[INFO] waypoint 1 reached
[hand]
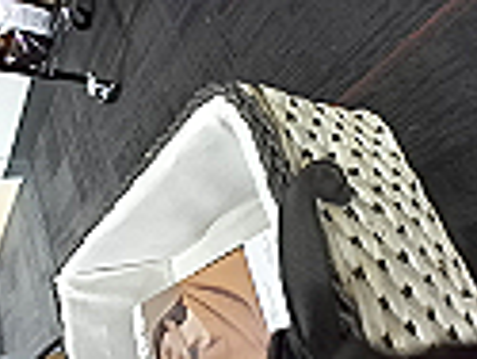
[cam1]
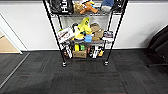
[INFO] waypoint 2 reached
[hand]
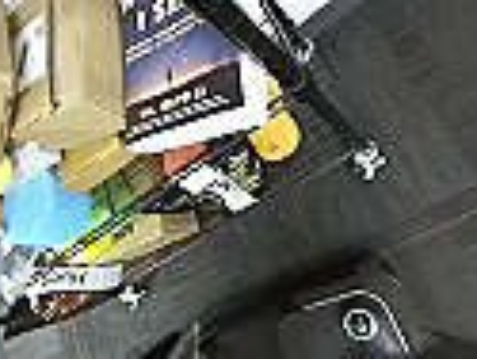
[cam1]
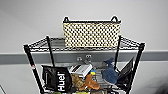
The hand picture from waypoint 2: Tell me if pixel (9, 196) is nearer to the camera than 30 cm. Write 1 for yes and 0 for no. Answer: 0
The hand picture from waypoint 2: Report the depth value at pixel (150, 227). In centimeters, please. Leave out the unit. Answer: 74.3
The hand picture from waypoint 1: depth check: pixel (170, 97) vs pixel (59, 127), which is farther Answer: pixel (59, 127)
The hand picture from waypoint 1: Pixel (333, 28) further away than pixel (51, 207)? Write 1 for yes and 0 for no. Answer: 0
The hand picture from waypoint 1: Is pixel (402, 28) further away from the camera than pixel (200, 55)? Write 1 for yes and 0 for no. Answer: 0
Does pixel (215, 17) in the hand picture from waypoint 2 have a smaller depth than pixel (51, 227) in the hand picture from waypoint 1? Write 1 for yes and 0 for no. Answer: 1
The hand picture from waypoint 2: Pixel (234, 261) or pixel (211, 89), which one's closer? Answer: pixel (211, 89)
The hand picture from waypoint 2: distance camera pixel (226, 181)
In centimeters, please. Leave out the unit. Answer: 63.7
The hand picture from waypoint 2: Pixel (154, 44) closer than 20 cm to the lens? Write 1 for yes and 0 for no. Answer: 0
